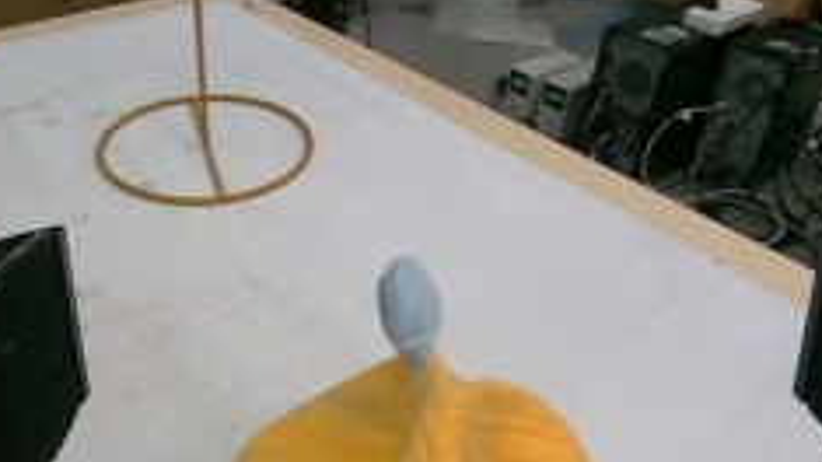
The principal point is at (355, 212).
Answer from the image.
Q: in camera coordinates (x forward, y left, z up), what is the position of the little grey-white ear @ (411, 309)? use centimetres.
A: 23.7, -1.7, -3.0
